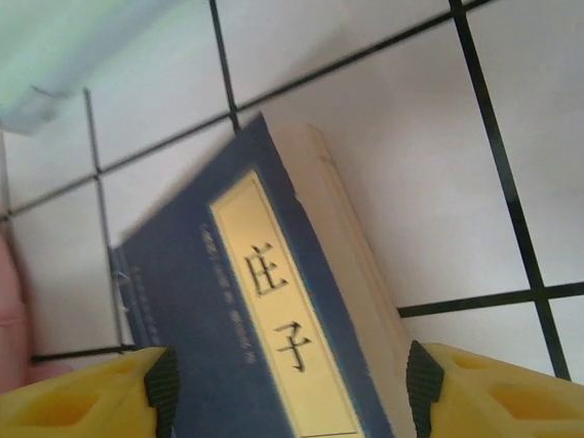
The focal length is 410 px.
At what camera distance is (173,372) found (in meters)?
0.091

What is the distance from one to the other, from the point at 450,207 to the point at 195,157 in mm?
120

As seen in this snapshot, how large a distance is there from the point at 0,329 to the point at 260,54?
0.702ft

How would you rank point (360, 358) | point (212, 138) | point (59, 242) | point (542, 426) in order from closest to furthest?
point (542, 426)
point (360, 358)
point (212, 138)
point (59, 242)

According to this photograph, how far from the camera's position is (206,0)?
19.8 centimetres

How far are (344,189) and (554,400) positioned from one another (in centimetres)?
10.5

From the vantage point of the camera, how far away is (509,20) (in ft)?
0.446

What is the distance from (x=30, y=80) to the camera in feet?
0.675

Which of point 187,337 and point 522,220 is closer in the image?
point 522,220

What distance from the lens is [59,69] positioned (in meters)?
0.202

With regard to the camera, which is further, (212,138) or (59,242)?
(59,242)

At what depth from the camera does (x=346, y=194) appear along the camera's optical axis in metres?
0.160

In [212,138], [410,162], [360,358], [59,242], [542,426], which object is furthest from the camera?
[59,242]

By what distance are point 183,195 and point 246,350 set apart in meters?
0.069

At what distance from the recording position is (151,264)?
191 millimetres

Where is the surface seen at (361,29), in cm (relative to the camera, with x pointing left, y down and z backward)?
(-2.8, -7.5, -16.0)

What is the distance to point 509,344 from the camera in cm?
13.3

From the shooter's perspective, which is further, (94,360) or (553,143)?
(94,360)

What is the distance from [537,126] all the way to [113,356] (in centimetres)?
22.7

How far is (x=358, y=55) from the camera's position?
0.160m

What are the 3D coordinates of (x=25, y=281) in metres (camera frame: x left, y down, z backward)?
(0.179, 0.042, -0.265)

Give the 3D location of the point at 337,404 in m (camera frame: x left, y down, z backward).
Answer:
(-0.014, 0.058, -0.127)

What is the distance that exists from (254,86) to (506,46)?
0.101 metres
